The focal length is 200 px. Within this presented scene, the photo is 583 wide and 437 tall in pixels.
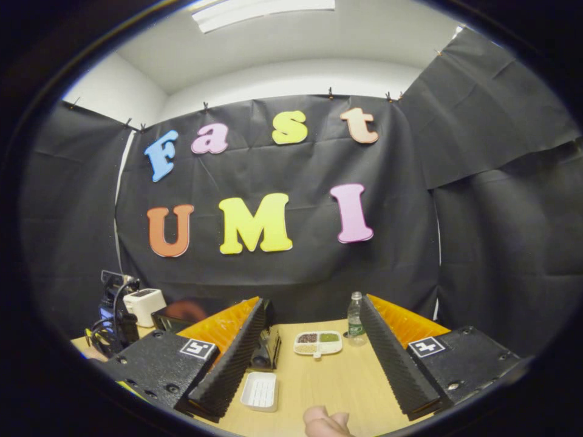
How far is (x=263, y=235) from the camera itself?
91.4 cm

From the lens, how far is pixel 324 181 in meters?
0.924

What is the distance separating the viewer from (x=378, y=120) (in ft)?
3.019

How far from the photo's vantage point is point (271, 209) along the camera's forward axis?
0.933 m

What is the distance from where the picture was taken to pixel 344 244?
2.834 ft

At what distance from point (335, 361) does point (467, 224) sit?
77.8 centimetres

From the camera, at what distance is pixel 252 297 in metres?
0.847

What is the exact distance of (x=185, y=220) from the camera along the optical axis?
35.98 inches

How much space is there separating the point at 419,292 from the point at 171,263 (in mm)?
1268

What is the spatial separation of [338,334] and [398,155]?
98.5cm

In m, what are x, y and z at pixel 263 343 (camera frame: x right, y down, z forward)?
(-0.077, 0.355, 0.398)

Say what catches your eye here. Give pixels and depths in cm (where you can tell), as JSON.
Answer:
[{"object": "divided dish", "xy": [318, 343], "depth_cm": 51.7}, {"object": "white tray", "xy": [260, 390]}, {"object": "oven", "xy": [263, 355], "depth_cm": 37.7}]

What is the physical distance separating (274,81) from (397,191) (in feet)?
4.051

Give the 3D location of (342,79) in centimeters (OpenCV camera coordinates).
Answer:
(34.5, -115.8, 105.6)

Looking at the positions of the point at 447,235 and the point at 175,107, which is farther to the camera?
the point at 175,107

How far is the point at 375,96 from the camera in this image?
0.955 metres

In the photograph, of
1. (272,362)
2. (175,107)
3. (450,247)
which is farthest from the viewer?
(175,107)

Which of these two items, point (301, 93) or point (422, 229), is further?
point (301, 93)
